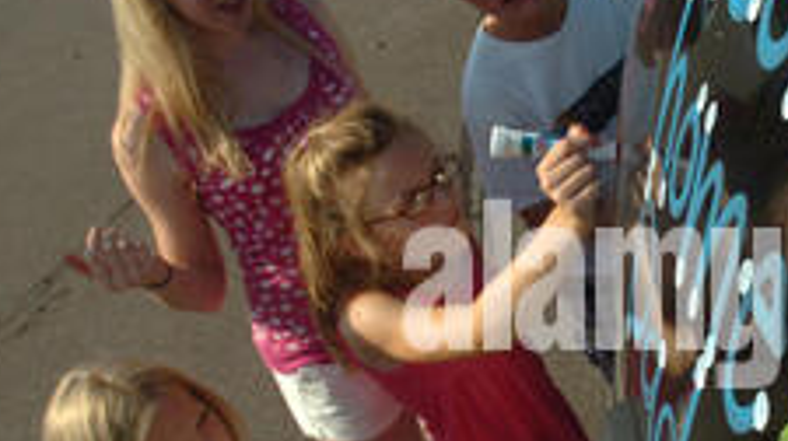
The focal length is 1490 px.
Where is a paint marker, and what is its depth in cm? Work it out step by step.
Pixel: (537, 145)
Edge pixels: (488, 141), (614, 152)
Size in the image = sqrt((614 - 488)^2 + (152 - 141)^2) = 126 px
Physical size: about 15.5 cm
Depth = focal length * physical size / size in the image = 1490 * 15.5 / 126 = 183.3 cm
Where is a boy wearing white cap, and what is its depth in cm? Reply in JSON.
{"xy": [523, 26], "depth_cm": 216.5}
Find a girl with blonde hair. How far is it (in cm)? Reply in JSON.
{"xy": [225, 180], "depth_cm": 212.9}
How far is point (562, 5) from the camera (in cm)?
219.0
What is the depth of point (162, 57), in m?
2.07
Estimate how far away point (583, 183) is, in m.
1.79
